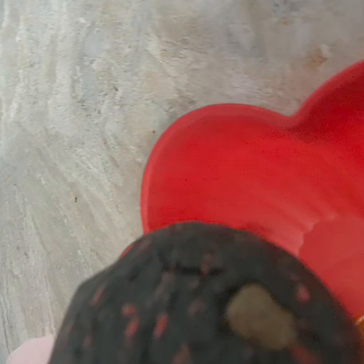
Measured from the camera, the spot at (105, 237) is 30.1 cm away.
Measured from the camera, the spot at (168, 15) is 20.6 cm away.
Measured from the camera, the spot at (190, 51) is 20.4 cm away.
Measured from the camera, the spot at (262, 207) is 18.0 cm away.
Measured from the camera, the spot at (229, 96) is 19.9 cm away.
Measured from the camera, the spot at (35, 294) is 40.4 cm away.
